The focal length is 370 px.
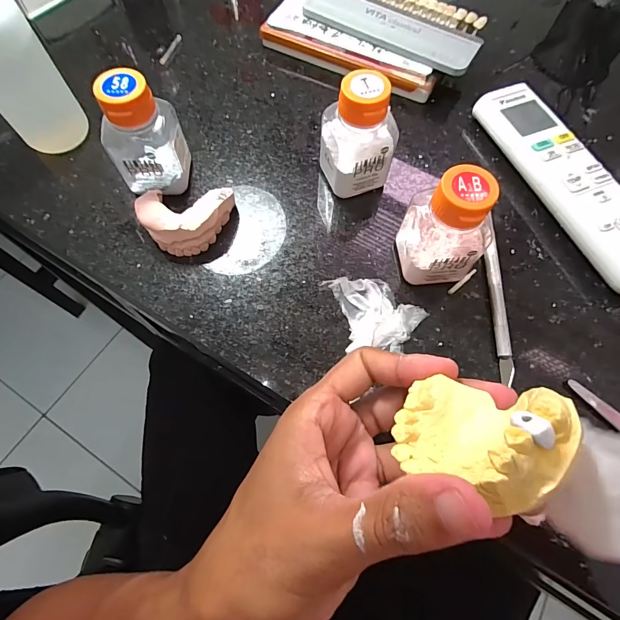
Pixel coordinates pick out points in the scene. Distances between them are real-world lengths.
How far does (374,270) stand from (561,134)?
17.1 centimetres

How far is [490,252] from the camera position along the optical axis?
247 mm

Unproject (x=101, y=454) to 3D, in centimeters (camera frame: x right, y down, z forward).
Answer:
(-57.5, 40.0, 102.7)

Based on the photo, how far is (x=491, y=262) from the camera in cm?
24.5

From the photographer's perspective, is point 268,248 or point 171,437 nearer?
point 268,248

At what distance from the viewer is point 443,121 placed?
303 mm

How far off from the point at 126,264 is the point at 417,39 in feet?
0.930

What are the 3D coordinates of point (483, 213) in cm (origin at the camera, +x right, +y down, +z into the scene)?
(8.7, -4.8, 18.6)

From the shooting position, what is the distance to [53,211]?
263mm

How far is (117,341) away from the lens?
3.469 feet

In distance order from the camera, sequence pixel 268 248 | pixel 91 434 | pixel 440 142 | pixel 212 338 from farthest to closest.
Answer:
pixel 91 434
pixel 440 142
pixel 268 248
pixel 212 338

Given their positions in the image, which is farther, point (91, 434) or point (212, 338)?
point (91, 434)

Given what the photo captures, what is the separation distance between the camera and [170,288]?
0.240 m

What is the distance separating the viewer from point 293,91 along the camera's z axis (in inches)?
12.26

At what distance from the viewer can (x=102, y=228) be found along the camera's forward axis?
25.6cm

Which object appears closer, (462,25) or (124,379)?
(462,25)

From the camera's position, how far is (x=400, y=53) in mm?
297

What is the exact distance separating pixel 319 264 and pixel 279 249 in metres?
0.029

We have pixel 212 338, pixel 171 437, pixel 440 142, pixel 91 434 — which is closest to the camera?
pixel 212 338

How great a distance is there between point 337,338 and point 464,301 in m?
0.087

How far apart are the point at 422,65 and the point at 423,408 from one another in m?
0.278

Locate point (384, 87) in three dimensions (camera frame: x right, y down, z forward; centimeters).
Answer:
(4.3, -12.8, 21.4)

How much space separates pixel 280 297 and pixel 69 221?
15.8cm
